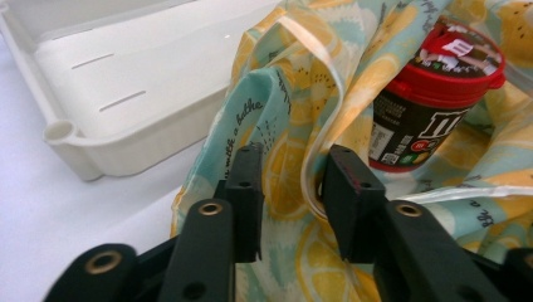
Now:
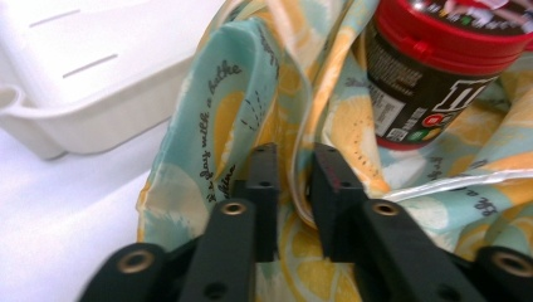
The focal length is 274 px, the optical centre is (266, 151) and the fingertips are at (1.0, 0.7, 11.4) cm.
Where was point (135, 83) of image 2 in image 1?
[165, 117]
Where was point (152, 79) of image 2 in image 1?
[178, 114]
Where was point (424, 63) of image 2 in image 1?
[406, 99]
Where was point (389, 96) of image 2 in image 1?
[380, 125]
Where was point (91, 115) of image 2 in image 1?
[129, 143]
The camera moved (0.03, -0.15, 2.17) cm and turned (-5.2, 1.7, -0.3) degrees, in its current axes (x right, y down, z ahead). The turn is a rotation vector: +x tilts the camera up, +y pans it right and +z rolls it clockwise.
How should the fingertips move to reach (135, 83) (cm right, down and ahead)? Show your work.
Match in image 1: (165, 117)
Lens distortion: small
With the camera's turn undone = (165, 117) rotated by (5.2, -1.7, 0.3) degrees = (154, 90)
Shift in x = 154 - 135 = 19 px
Pixels from centre = 154 - 266 = -112 px
Depth = (focal length * move right - pixels from centre * move ahead) / shift = (274 * 0.03 - (-112) * 2.17) / 19 = (8.22 - (-243.04)) / 19 = 251.26 / 19 = 13.2 cm
Right of the camera = (x - centre x) * depth / focal length = (135 - 266) * 13.2 / 274 = -6.3 cm
Down from the camera = (y - centre y) * depth / focal length = (83 - 151) * 13.2 / 274 = -3.3 cm
From the fingertips = (right, down, depth) - fingertips = (-6.3, -3.3, 13.2) - (1.0, 0.7, 11.4) = (-7.3, -4.0, 1.8) cm
If I closed now, would that point be between the fingertips? no
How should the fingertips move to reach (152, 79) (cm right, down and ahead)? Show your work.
Match in image 1: (178, 114)
Lens distortion: small
With the camera's turn undone = (178, 114) rotated by (5.2, -1.7, 0.3) degrees = (168, 87)
Shift in x = 168 - 152 = 16 px
Pixels from centre = 168 - 266 = -98 px
Depth = (focal length * move right - pixels from centre * move ahead) / shift = (274 * 0.03 - (-98) * 2.17) / 16 = (8.22 - (-212.66)) / 16 = 220.88 / 16 = 13.8 cm
Right of the camera = (x - centre x) * depth / focal length = (152 - 266) * 13.8 / 274 = -5.7 cm
Down from the camera = (y - centre y) * depth / focal length = (79 - 151) * 13.8 / 274 = -3.6 cm
From the fingertips = (right, down, depth) - fingertips = (-5.7, -3.6, 13.8) - (1.0, 0.7, 11.4) = (-6.7, -4.3, 2.4) cm
If I closed now, would that point be between the fingertips? no
